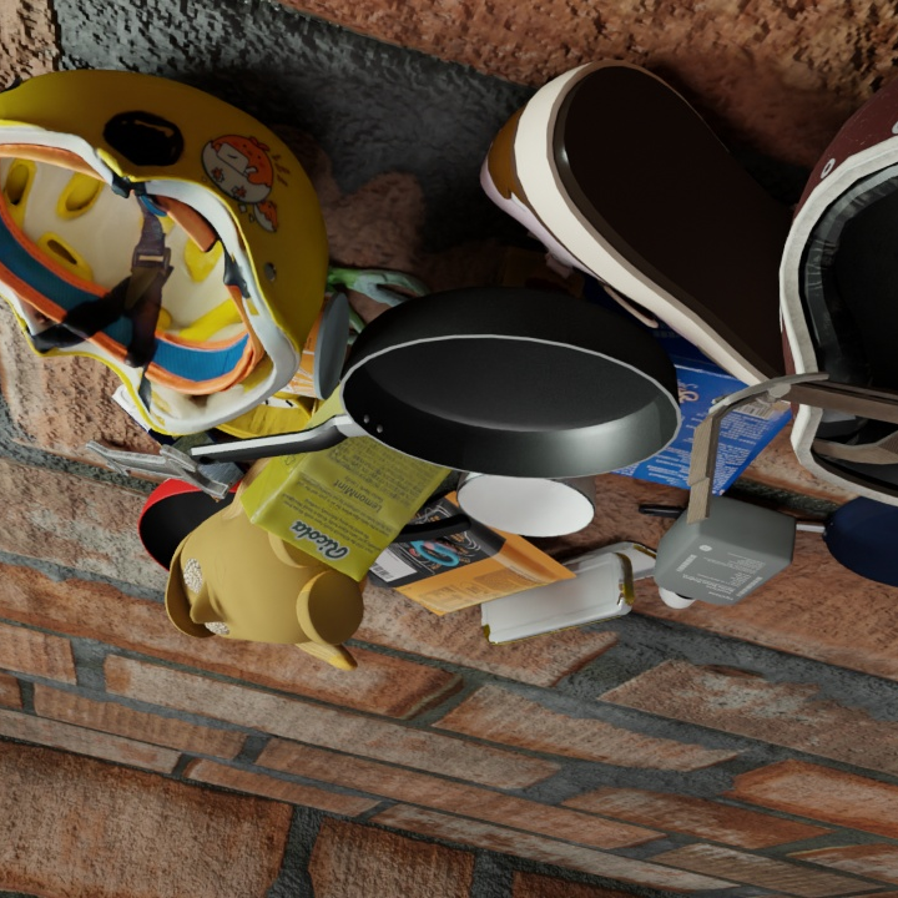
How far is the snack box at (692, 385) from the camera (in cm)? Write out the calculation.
Edge pixels: (501, 275), (766, 447)
Physical size ~ 21.7 cm
Apparent size = sqrt((766 - 501)**2 + (447 - 275)**2) = 316 px
Focal length ~ 1140 px
Distance from the camera = focal length * physical size / apparent size = 1140 * 21.7 / 316 = 78.3 cm
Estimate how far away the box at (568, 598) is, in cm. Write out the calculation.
Edge pixels: (481, 621), (655, 563)
Physical size ~ 18.6 cm
Apparent size = sqrt((655 - 481)**2 + (621 - 563)**2) = 183 px
Distance from the camera = focal length * physical size / apparent size = 1140 * 18.6 / 183 = 115.9 cm
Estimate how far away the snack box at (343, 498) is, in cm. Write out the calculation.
Edge pixels: (260, 461), (396, 536)
Physical size ~ 12.0 cm
Apparent size = sqrt((396 - 260)**2 + (536 - 461)**2) = 155 px
Distance from the camera = focal length * physical size / apparent size = 1140 * 12.0 / 155 = 88.3 cm
